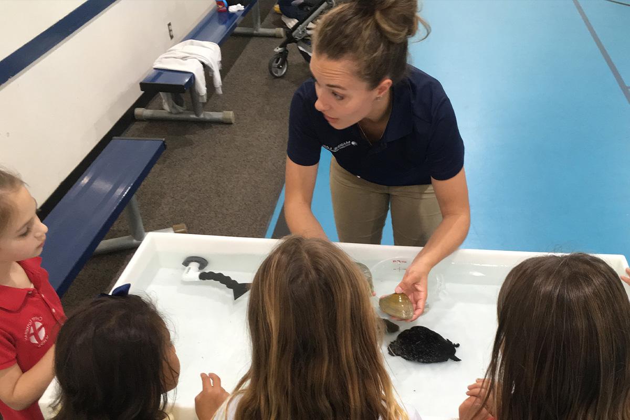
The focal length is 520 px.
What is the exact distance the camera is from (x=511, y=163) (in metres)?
3.12

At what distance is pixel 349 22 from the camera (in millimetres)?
1206

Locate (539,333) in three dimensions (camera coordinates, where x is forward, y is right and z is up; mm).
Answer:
(862, 373, -205)

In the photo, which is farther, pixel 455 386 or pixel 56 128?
pixel 56 128

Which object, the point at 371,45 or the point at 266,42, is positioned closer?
the point at 371,45

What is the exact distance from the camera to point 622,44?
4293 mm

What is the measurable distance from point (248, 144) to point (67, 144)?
1068mm

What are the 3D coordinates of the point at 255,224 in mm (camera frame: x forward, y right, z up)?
(2734, -314, -76)

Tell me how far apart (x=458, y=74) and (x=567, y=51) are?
989 millimetres

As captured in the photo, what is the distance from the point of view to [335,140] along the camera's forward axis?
1.49m

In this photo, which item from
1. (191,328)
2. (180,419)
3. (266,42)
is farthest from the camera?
(266,42)

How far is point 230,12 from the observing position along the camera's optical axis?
13.5ft

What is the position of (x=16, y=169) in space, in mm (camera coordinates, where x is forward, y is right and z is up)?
(2486, -1429, 192)

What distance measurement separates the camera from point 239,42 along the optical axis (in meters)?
4.78

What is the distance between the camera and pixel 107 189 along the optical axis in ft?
7.41

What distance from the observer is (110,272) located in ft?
8.16

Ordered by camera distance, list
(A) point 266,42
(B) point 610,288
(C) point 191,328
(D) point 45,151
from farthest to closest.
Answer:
(A) point 266,42
(D) point 45,151
(C) point 191,328
(B) point 610,288

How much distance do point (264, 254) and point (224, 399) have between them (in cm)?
50

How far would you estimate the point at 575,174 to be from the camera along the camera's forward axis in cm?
299

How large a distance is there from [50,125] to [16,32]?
19.3 inches

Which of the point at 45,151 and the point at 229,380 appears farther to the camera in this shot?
the point at 45,151

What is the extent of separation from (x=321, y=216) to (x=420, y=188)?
120cm

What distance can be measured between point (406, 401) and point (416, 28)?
2.92 feet
